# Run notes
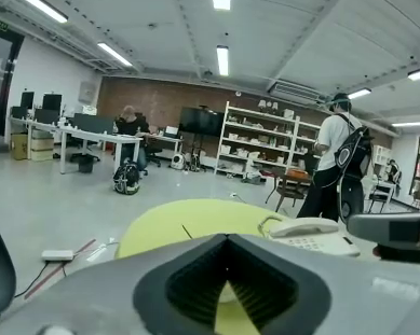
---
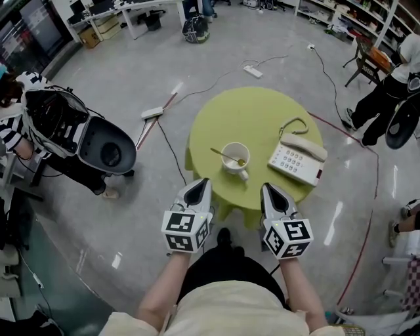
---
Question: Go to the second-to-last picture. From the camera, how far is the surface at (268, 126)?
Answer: 398 cm

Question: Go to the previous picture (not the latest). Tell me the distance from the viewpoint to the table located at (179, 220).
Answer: 57 cm

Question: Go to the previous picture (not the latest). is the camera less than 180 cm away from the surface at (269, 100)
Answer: No

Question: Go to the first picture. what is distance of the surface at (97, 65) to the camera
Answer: 370 cm

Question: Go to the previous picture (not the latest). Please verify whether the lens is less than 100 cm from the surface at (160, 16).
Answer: No

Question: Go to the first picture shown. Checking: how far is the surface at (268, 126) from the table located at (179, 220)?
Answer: 398 cm

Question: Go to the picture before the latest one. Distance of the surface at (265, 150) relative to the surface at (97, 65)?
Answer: 538 cm

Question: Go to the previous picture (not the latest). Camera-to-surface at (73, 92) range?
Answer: 358 cm

